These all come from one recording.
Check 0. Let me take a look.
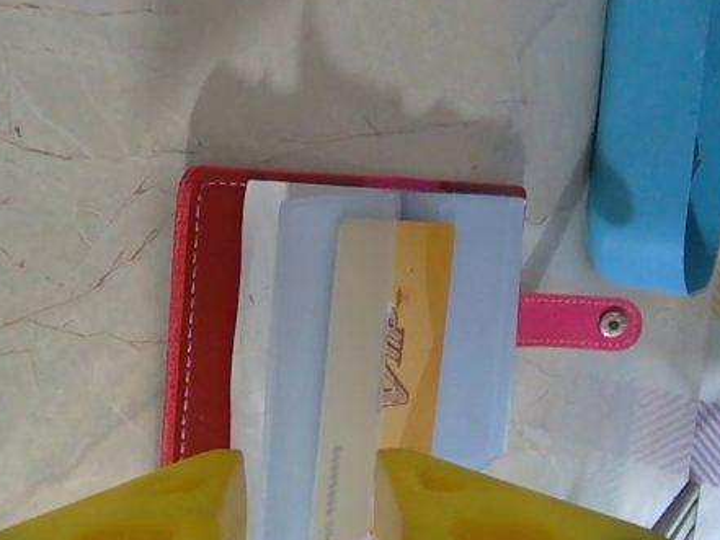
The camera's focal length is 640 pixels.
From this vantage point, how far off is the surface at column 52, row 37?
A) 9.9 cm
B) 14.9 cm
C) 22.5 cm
A
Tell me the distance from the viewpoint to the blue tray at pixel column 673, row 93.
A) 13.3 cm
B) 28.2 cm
B
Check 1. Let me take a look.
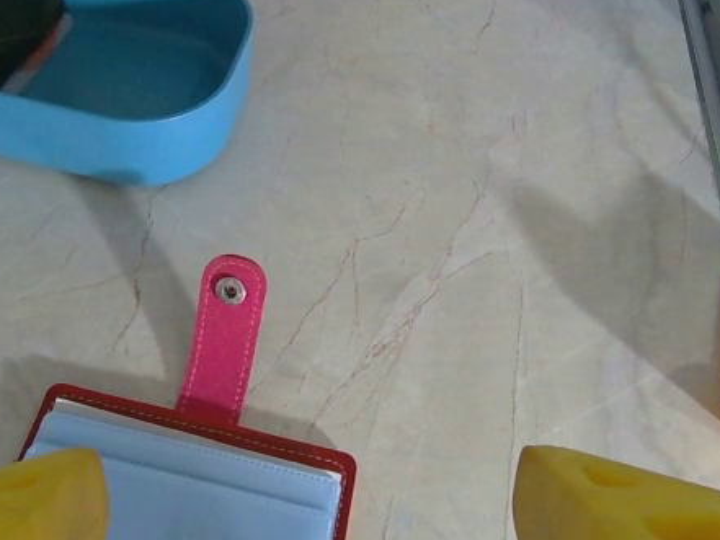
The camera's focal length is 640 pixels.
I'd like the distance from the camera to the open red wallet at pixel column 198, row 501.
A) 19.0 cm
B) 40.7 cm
A
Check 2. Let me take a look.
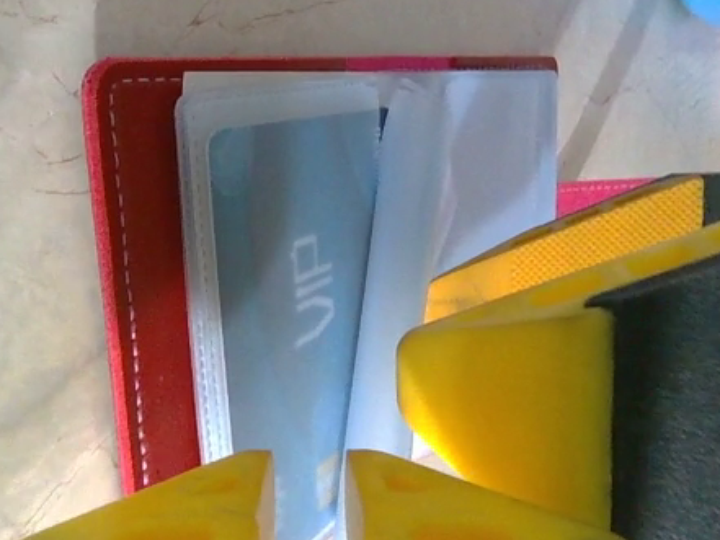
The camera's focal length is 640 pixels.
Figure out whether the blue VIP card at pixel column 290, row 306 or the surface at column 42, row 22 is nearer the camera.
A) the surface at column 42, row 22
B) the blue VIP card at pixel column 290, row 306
A
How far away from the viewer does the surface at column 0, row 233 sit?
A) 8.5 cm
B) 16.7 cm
A
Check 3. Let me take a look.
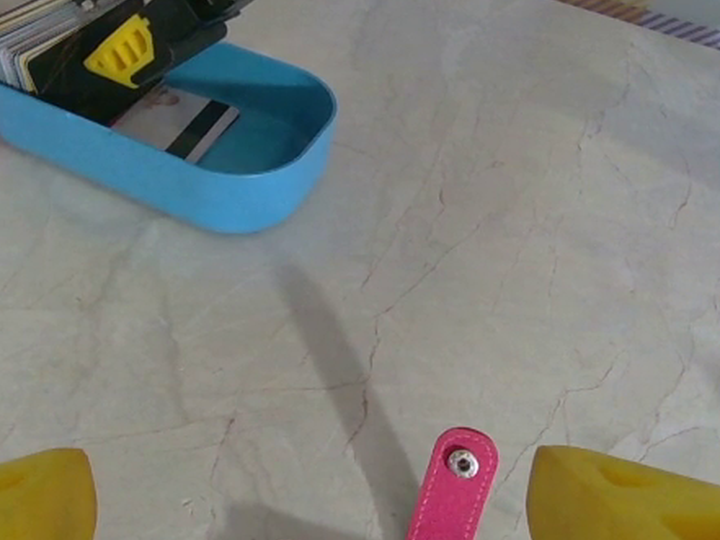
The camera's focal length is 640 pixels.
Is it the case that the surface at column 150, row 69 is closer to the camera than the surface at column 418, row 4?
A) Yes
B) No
A
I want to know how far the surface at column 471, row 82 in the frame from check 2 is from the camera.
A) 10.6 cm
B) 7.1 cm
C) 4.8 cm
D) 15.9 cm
D
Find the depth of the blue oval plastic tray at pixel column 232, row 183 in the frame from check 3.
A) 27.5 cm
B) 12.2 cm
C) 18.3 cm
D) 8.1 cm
A
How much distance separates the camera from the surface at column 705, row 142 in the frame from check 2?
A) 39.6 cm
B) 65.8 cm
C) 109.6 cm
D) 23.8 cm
A
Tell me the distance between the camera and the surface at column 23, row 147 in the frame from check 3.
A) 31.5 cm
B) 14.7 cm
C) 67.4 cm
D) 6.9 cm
A
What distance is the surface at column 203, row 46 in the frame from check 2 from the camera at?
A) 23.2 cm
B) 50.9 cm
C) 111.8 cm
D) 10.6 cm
D
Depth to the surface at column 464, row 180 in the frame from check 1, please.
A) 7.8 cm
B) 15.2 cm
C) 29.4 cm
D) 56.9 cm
C
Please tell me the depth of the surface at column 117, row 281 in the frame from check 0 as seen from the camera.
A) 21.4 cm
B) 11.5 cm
B
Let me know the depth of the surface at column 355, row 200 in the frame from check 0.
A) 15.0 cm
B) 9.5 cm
A
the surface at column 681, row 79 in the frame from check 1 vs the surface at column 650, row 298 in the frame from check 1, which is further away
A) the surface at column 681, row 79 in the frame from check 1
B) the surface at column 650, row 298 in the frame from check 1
A
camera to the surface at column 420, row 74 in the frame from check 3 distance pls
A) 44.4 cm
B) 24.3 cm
A
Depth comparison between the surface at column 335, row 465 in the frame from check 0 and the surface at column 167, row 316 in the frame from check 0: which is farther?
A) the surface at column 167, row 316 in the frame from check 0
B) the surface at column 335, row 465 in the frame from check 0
B
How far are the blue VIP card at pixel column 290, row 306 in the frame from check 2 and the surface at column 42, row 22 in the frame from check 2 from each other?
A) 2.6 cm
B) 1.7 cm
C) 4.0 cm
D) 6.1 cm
D
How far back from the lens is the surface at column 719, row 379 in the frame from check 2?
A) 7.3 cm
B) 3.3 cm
A
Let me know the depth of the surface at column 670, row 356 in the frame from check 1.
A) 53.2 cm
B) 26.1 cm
B
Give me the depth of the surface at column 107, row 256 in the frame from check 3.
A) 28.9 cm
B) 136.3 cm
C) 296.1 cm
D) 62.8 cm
A
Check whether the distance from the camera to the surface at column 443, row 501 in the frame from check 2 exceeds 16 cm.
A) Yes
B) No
B
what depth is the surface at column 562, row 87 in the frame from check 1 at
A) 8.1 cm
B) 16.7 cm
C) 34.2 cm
C
